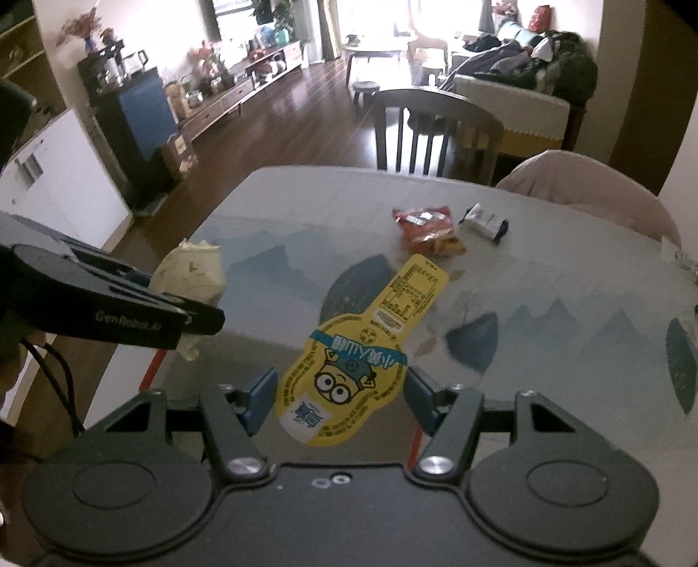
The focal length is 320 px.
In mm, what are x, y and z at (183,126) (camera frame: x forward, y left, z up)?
(2009, 1205, 1290)

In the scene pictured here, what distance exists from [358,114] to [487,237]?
8.243ft

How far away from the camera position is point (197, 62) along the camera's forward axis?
222.4 cm

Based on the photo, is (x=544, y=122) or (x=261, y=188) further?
(x=544, y=122)

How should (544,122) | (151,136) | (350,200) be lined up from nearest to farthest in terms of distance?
1. (350,200)
2. (544,122)
3. (151,136)

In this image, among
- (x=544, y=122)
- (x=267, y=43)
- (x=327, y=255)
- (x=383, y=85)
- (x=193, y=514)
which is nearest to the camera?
(x=193, y=514)

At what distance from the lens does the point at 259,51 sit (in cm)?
272.8

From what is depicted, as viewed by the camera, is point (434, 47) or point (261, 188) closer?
point (261, 188)

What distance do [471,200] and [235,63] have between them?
3402mm

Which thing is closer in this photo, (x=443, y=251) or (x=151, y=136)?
(x=443, y=251)

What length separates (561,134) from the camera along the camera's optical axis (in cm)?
139.6

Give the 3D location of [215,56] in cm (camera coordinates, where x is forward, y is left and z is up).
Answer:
(227.8, 119.6, 226.8)

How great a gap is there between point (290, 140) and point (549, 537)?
2.631 metres

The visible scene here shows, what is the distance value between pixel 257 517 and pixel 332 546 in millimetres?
13

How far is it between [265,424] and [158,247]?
1739mm

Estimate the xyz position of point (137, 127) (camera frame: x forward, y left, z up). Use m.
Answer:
(1.603, 1.339, 1.104)

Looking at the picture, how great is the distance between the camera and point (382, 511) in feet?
0.149

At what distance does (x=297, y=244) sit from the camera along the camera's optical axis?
515 millimetres

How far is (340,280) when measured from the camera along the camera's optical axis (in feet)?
1.524

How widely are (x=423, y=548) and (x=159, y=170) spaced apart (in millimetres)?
2481

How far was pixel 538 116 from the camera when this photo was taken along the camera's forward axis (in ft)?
4.505

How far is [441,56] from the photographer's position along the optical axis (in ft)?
10.533

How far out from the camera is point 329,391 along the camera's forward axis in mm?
136
